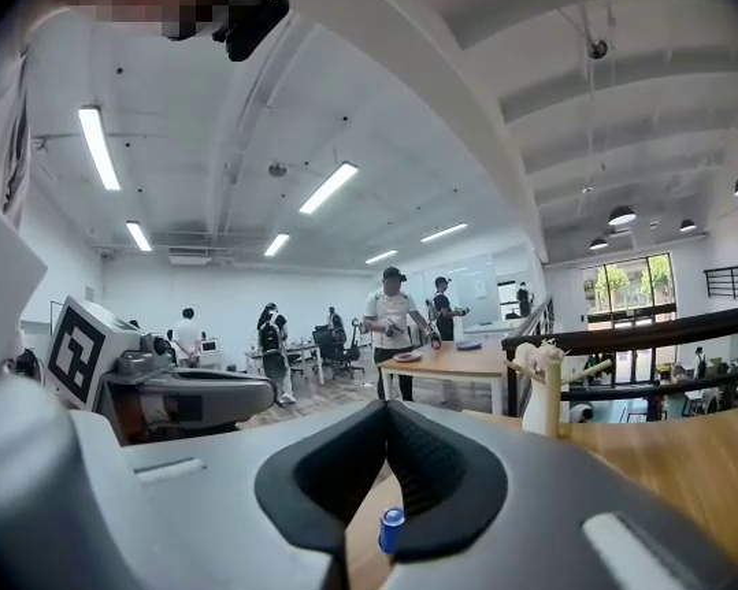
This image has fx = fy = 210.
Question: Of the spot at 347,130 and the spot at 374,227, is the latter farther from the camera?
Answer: Yes.

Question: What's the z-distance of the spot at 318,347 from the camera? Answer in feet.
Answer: 12.3 ft.

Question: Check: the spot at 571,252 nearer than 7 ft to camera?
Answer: No.

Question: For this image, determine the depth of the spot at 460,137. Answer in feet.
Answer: 3.2 ft.

